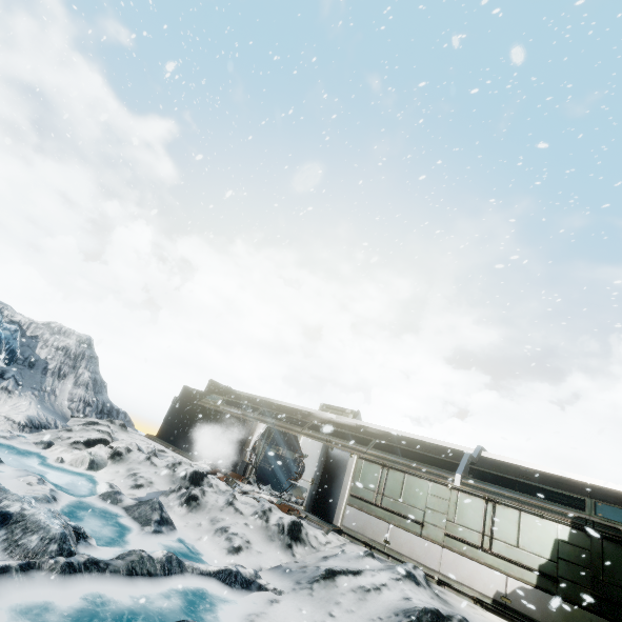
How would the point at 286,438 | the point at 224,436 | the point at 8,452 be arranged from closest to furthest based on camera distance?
1. the point at 8,452
2. the point at 224,436
3. the point at 286,438

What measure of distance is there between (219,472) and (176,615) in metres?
10.4

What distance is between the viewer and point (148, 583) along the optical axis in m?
6.58

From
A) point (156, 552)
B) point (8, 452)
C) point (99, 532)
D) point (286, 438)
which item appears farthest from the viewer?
point (286, 438)

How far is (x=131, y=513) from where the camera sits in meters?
9.63

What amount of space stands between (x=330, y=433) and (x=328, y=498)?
7463 mm

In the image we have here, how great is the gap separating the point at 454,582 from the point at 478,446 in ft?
17.7

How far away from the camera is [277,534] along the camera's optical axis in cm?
1055

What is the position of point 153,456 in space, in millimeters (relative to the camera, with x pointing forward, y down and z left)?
(14357, 6305, 6835)

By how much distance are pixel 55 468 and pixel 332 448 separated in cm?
1056

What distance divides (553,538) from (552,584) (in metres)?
1.10

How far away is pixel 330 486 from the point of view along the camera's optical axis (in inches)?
550

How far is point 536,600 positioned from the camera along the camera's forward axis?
9.23m

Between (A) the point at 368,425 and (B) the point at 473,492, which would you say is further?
(A) the point at 368,425

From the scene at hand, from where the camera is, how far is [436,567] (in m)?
10.7

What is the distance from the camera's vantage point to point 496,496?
11.1 m

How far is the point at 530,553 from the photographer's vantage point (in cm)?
974

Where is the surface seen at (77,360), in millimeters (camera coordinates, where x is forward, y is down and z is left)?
(21894, 3331, 15492)

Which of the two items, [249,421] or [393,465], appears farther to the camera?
[249,421]

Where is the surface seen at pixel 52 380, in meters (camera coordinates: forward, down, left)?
(19.92, 4.24, 15.65)

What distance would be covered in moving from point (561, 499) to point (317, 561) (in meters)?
10.9

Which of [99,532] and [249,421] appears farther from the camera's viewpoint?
[249,421]

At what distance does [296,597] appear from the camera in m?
7.77
